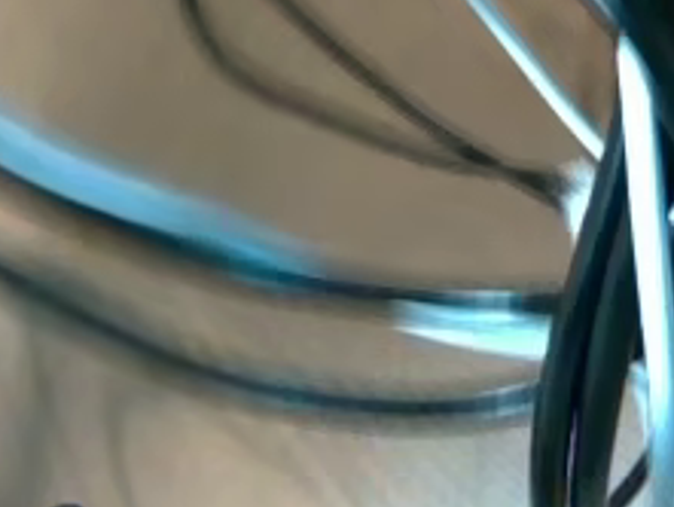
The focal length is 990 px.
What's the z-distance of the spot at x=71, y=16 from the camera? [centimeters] 53
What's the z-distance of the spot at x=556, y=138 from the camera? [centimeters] 33
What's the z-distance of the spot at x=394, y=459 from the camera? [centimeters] 34
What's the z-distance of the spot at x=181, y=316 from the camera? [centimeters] 43
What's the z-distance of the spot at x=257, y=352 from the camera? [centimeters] 40
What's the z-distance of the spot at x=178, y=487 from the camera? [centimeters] 41
